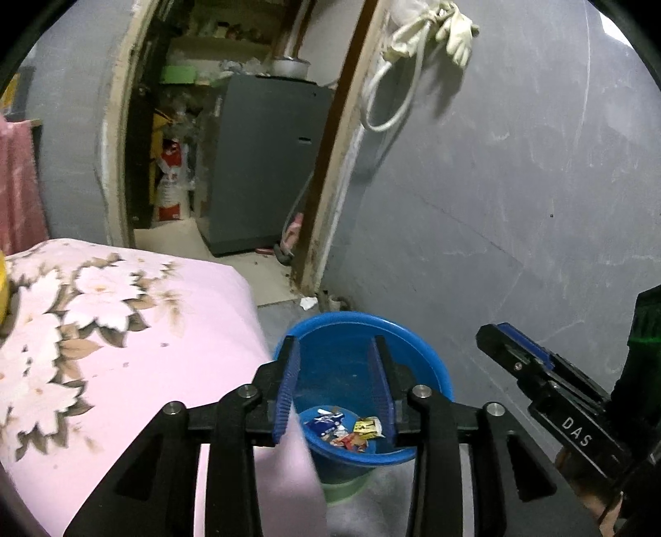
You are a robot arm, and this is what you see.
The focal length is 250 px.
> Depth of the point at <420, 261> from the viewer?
739 millimetres
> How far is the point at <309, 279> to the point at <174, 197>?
1009 millimetres
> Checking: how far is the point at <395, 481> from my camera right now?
488 millimetres
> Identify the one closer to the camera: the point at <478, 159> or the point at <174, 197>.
The point at <478, 159>
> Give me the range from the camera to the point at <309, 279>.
1061 millimetres
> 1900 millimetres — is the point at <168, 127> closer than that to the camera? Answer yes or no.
Yes
